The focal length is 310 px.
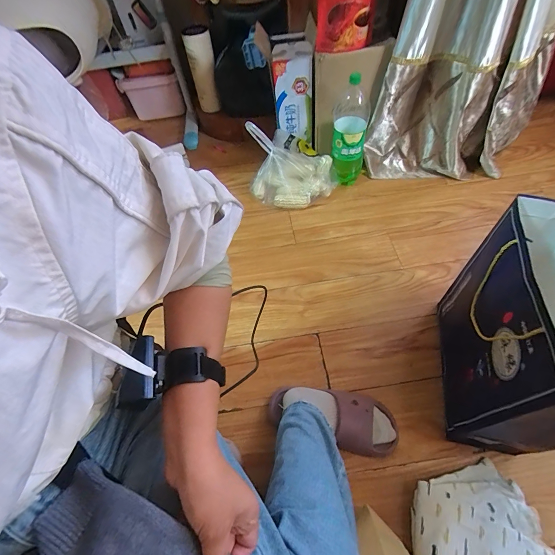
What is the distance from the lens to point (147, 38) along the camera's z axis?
1211 mm

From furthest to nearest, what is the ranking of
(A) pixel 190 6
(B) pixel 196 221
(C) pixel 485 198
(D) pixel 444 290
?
1. (A) pixel 190 6
2. (C) pixel 485 198
3. (D) pixel 444 290
4. (B) pixel 196 221

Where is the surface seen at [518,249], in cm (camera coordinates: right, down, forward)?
(36.4, -4.3, 47.3)

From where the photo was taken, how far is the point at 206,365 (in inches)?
12.57

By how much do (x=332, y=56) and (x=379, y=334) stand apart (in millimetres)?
772

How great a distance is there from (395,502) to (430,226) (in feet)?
2.347

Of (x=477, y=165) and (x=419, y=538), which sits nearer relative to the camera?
(x=419, y=538)

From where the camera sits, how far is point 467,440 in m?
0.604

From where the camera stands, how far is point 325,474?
453 millimetres

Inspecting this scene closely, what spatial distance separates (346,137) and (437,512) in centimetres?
89.2

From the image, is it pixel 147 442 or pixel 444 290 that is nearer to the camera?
pixel 147 442

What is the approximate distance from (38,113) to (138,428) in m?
0.323

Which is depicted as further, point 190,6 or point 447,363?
point 190,6

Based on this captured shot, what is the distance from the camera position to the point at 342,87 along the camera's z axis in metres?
0.888

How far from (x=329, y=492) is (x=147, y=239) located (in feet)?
1.311

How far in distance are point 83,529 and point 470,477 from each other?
0.625 m

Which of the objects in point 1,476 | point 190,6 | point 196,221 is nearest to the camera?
point 1,476

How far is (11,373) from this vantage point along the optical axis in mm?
163

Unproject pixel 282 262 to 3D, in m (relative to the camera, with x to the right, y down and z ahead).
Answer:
(0.013, -0.044, 0.903)

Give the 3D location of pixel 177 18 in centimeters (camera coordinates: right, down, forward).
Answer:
(-35.9, -93.4, 112.8)

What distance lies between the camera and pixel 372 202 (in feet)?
3.346

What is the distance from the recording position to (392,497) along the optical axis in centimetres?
58.4

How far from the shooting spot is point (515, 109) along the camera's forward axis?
2.808ft
